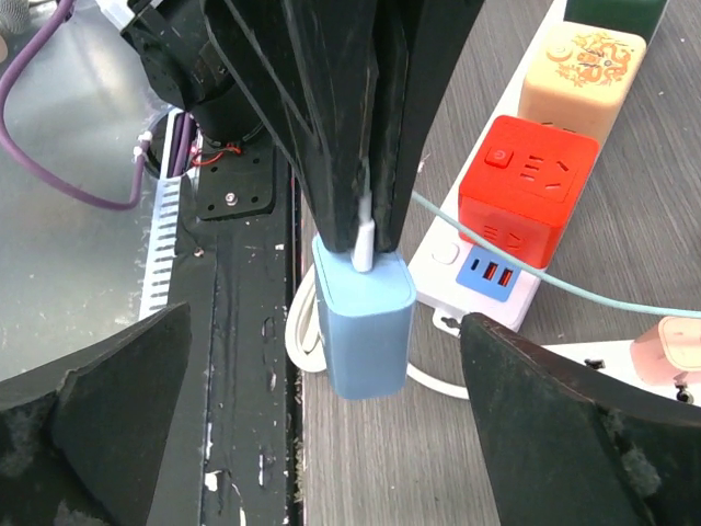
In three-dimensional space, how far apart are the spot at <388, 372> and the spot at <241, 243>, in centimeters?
26.6 centimeters.

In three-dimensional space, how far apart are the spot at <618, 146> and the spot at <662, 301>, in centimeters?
12.2 centimeters.

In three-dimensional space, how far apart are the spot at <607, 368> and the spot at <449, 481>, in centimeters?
11.3 centimeters.

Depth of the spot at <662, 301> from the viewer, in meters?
0.305 meters.

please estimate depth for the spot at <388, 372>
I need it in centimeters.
15.0 centimeters.

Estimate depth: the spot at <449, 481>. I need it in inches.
11.4 inches.

